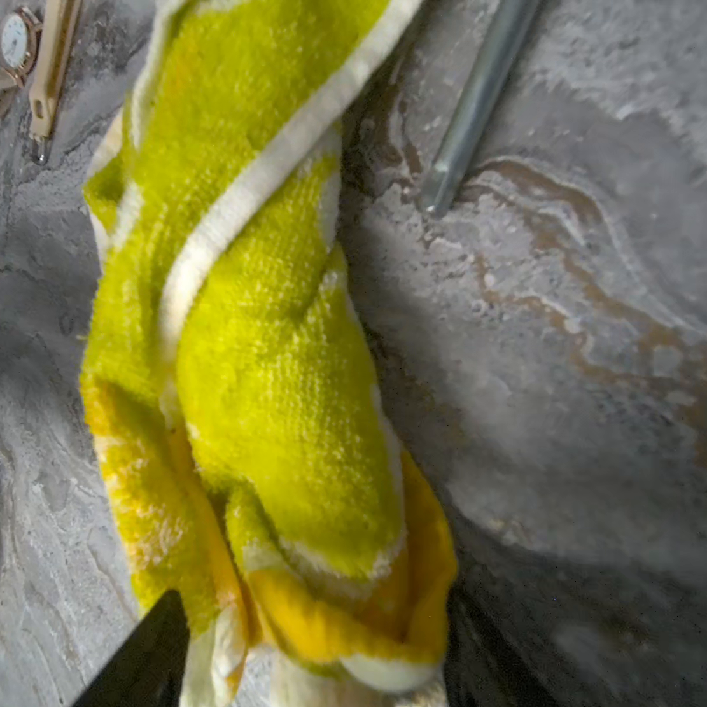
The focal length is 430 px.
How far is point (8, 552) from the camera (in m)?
0.243
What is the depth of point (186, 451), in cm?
10.6
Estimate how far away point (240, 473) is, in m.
0.096
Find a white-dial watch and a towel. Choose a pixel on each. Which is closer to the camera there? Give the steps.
White-dial watch: pixel (17, 49), depth ≈ 25.7 cm
Towel: pixel (272, 499), depth ≈ 9.1 cm
Compare the depths: 9.1 < 25.7
Answer: towel
